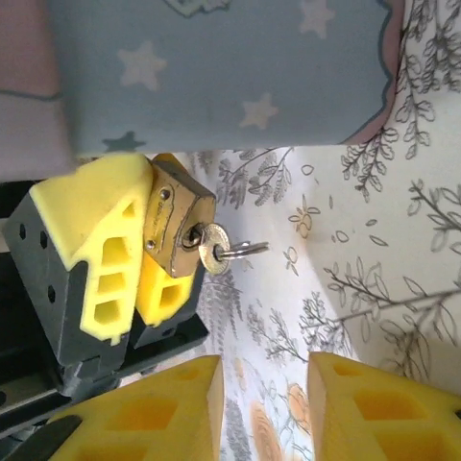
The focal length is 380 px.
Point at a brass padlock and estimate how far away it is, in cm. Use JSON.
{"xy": [176, 229], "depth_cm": 11.4}
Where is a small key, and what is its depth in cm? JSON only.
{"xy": [212, 248], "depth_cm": 11.4}
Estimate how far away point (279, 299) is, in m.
0.14
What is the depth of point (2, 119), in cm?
4.7
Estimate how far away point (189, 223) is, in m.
0.11
